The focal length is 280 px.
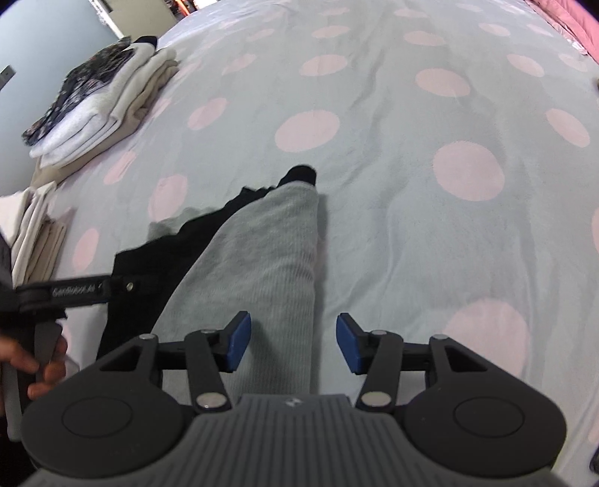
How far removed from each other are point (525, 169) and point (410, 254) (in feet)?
0.505

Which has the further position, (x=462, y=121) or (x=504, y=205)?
(x=462, y=121)

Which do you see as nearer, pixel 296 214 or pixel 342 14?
pixel 296 214

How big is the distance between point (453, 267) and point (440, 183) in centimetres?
7.6

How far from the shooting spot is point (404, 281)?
19.2 cm

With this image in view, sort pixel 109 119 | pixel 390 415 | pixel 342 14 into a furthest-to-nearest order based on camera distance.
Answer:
pixel 342 14 > pixel 109 119 > pixel 390 415

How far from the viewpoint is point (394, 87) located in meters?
0.283

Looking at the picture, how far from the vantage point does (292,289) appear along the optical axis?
0.176 metres

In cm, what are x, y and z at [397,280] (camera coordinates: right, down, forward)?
(7.2, 2.0, 19.4)

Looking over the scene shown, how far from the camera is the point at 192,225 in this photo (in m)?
0.238

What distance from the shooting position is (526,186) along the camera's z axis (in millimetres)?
185

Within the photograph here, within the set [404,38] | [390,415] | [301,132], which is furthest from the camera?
[404,38]

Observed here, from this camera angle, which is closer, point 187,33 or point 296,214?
point 296,214

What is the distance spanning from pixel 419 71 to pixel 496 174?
18.7 centimetres

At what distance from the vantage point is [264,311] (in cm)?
17.1

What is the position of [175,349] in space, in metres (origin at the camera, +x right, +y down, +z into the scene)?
(-0.042, 0.033, 0.087)

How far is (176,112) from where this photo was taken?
1.350 ft

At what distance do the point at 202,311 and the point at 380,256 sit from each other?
0.434 feet

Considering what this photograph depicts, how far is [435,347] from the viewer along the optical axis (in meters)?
0.082

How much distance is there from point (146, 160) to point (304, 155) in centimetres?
26.4

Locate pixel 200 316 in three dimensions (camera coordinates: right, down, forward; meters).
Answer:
(-0.061, 0.040, 0.166)

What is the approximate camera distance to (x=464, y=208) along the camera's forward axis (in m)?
0.199

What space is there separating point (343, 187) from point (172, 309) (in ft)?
0.556
